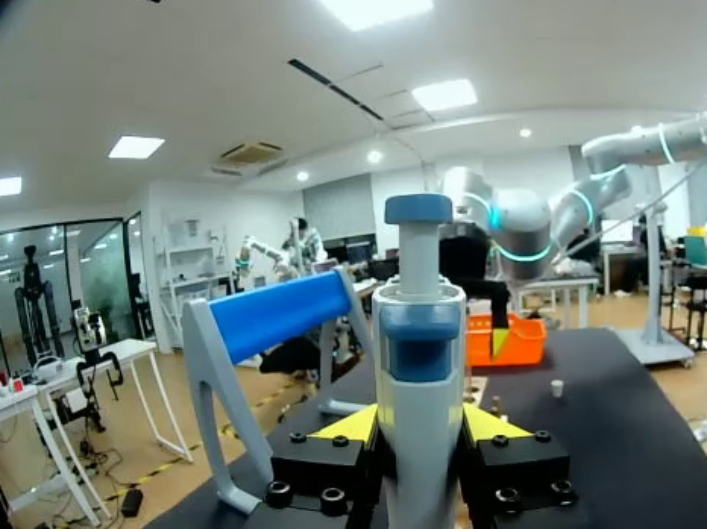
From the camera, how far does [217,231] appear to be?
16.677 ft

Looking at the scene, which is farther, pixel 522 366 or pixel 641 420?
pixel 522 366

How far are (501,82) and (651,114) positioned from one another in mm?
2225

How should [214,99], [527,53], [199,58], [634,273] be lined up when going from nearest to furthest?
[199,58] → [527,53] → [214,99] → [634,273]

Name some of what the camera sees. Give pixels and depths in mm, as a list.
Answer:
- white-and-blue plastic pipette (417, 347): 83 mm

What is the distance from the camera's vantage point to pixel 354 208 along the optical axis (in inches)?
248.16

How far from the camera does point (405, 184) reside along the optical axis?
5.815m

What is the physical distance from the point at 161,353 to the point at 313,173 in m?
3.895

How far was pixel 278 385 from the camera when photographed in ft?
8.826

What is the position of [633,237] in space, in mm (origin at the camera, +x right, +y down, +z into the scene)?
(4535, -560, 3821)

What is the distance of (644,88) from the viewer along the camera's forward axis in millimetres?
2043

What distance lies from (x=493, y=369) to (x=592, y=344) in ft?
0.935

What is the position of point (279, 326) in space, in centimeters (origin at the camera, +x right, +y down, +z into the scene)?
(-8.9, 7.2, 37.4)

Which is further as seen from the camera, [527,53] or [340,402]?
[527,53]

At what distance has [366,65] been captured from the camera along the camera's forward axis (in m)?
2.415

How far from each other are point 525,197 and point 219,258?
521.0 centimetres

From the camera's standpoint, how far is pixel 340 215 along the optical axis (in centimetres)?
645.4

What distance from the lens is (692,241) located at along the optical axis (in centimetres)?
151.2
